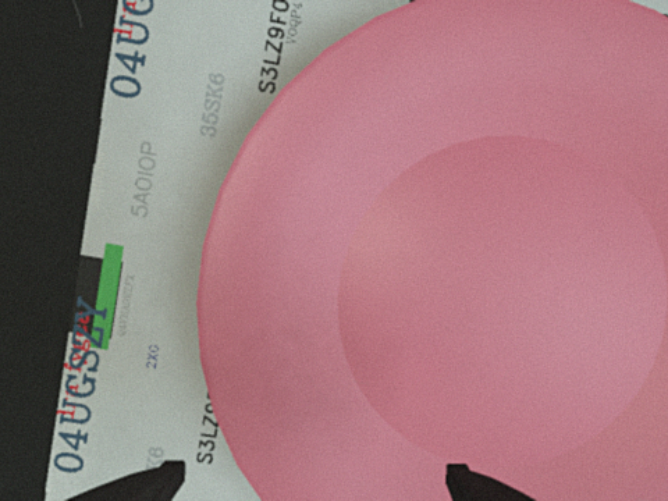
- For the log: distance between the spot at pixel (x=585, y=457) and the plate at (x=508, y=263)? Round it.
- 9 cm.
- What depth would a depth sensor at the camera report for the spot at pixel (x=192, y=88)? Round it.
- 19 cm.
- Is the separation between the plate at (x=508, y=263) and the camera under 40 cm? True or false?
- True.
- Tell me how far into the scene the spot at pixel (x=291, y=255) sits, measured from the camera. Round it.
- 19 cm.
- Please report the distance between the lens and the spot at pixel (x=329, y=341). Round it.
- 19 cm.
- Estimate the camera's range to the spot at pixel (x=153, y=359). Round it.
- 20 cm.
